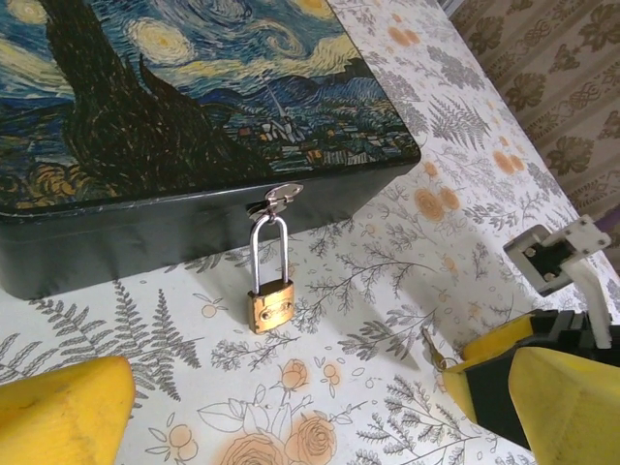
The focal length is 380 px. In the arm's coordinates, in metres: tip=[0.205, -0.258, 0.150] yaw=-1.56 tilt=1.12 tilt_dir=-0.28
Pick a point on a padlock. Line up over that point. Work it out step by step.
Padlock: at (269, 302)
Going straight down, the gripper lands at: (184, 429)
Error right in the picture ≈ 0.032 m
Error up in the picture ≈ 0.067 m
Picture right, in the arm's axes = (cos(yaw), sin(yaw)) = (cos(-1.56), sin(-1.56)) = (0.011, -1.000)
Picture up, in the arm's axes = (-sin(yaw), cos(yaw)) = (1.000, 0.011)
Move = error right · picture right + error up · picture up = 0.032 · (0.011, -1.000) + 0.067 · (1.000, 0.011) = (0.067, -0.031) m
Goal = tip + move = (0.205, -0.258) + (0.067, -0.031) = (0.272, -0.289) m
Length of the move = √(0.067² + (-0.031)²) = 0.074 m
Already lined up (within 0.02 m)? 0.074 ≥ 0.02, so no
